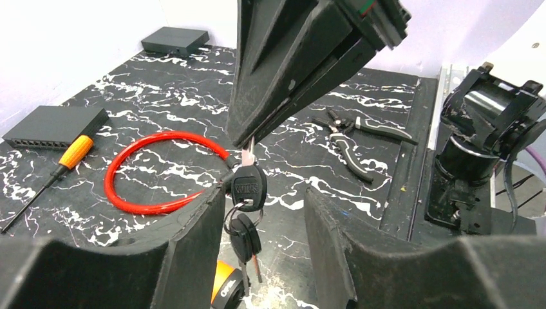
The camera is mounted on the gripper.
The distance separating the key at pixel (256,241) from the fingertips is 1.2 inches.
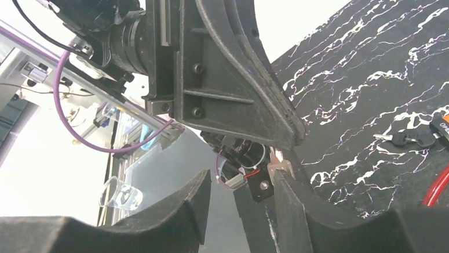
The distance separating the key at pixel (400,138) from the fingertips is 13.4 inches.
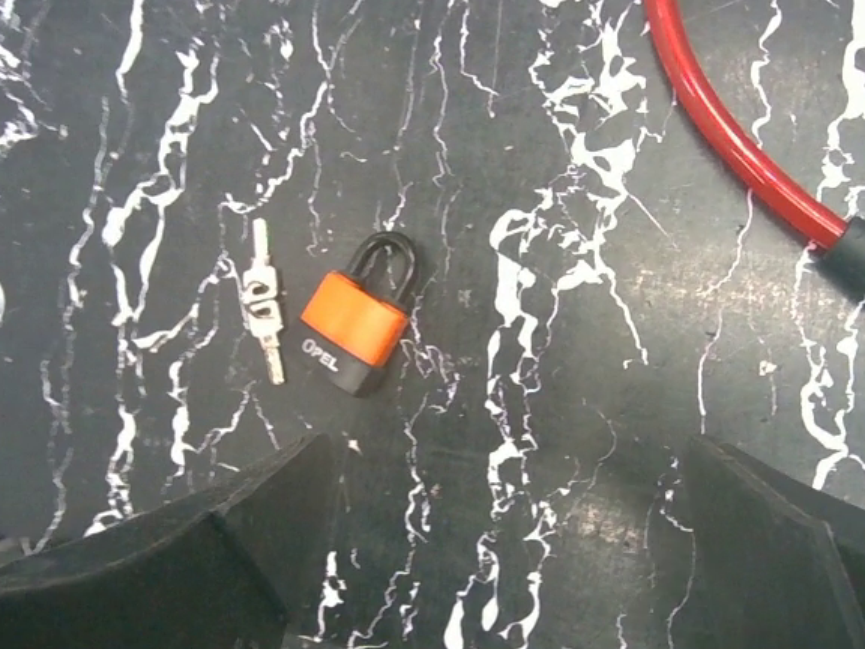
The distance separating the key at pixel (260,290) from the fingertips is 8.6 inches.
